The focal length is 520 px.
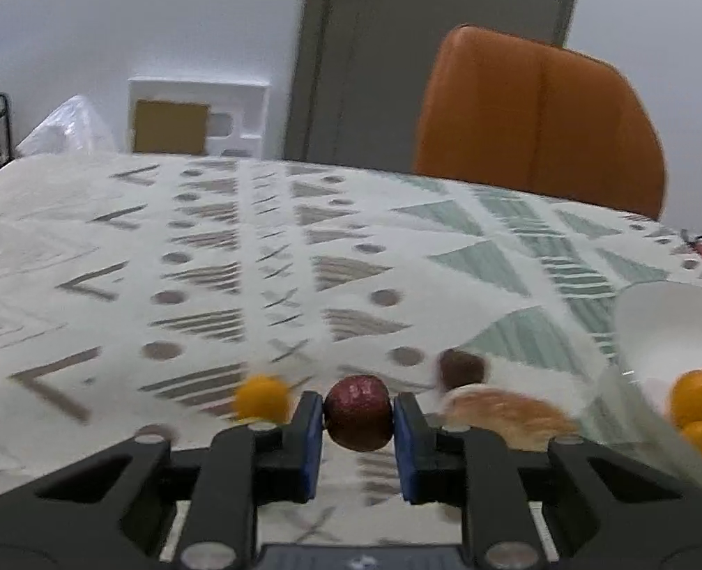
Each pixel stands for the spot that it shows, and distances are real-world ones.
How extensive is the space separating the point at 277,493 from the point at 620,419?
0.752ft

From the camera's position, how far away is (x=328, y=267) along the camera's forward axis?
32.3 cm

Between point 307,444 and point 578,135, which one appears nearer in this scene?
point 307,444

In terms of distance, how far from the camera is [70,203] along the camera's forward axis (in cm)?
36.1

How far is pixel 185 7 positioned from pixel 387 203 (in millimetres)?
1362

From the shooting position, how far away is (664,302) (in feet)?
1.03

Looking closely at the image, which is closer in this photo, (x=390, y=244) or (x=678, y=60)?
(x=390, y=244)

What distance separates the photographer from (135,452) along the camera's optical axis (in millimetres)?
87

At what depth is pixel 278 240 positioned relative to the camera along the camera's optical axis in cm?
34.9

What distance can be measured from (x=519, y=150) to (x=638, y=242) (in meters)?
0.34

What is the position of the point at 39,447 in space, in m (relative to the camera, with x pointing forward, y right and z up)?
(0.182, -0.131, -0.068)

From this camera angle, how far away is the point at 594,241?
1.453 ft

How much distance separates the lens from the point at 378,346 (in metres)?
0.28

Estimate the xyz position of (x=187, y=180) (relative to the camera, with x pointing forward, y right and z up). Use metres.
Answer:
(0.422, -0.139, 0.089)

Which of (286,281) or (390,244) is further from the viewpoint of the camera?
(390,244)

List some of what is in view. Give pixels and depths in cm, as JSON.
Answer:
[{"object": "pomelo slice", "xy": [507, 417], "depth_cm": 22.7}, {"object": "orange chair", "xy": [542, 124], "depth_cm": 77.5}, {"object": "dark red jujube", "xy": [358, 413], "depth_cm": 13.6}, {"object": "tablecloth", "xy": [19, 319], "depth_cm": 24.1}]

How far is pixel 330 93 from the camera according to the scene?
63.09 inches

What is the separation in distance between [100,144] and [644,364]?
1554 mm
